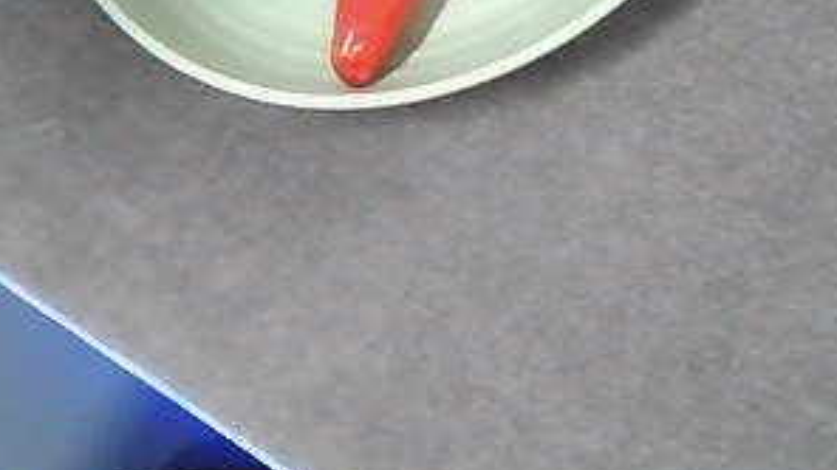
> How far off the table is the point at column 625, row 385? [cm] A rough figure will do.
about 0 centimetres
